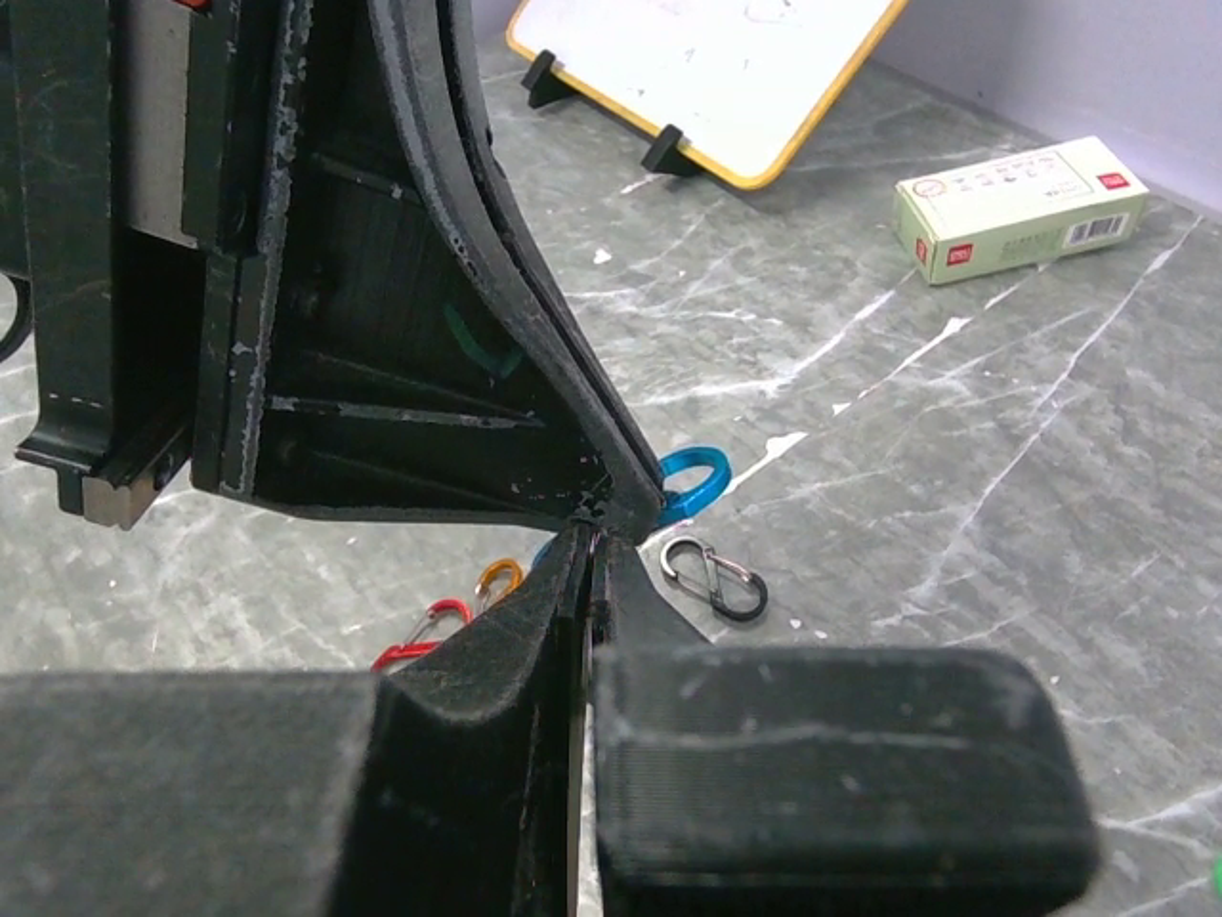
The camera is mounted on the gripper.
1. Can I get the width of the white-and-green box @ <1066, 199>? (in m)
About 0.059 meters
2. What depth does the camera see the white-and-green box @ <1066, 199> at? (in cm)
About 38.5 centimeters
